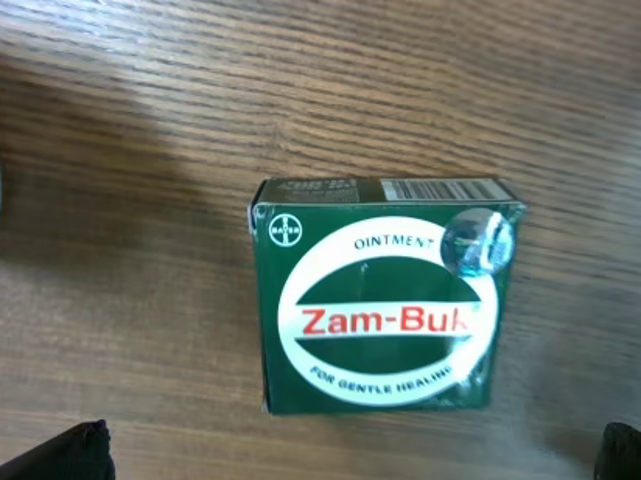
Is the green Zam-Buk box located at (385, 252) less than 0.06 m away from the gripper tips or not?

Yes

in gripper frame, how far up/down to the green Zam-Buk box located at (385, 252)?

Up 0.022 m

